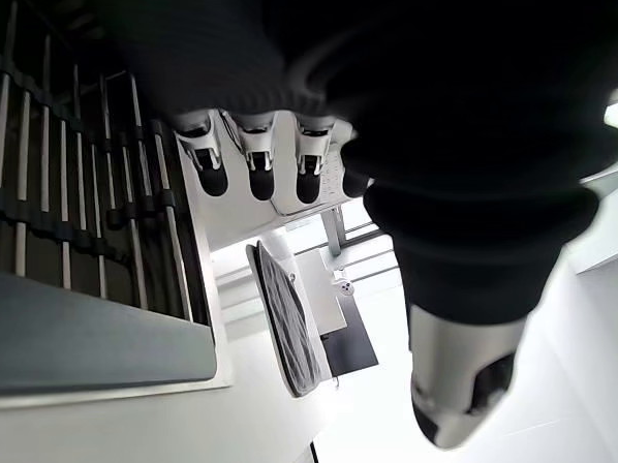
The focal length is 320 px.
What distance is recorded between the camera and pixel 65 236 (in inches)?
7.89

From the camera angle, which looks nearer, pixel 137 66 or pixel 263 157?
pixel 137 66

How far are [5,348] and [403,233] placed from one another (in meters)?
0.110

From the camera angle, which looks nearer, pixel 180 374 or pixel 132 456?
pixel 132 456

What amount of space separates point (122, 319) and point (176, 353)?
0.042 m

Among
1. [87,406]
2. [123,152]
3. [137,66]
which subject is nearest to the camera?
[137,66]

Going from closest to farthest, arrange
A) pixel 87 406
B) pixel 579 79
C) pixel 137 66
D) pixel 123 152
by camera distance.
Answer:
pixel 579 79 → pixel 137 66 → pixel 87 406 → pixel 123 152

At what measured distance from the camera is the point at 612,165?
0.051 m

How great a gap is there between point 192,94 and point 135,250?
203mm

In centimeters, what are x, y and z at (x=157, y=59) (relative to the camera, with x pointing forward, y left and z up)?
(6.8, 3.0, 3.4)

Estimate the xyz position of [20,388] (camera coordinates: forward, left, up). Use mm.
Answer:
(88, 81, -44)

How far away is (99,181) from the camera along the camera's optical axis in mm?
257

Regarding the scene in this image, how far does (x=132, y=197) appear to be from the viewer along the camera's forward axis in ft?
0.873

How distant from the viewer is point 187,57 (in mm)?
67

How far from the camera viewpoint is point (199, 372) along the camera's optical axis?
185mm

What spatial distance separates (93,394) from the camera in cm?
11.0

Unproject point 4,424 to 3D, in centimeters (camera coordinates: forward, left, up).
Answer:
(8.1, 7.9, -5.0)

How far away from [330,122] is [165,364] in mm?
138

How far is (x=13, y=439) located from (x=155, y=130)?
0.270 m

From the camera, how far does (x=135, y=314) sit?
0.494ft

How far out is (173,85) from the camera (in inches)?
2.92

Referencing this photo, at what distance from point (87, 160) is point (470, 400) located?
0.949 ft

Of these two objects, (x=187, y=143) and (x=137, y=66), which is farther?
(x=187, y=143)
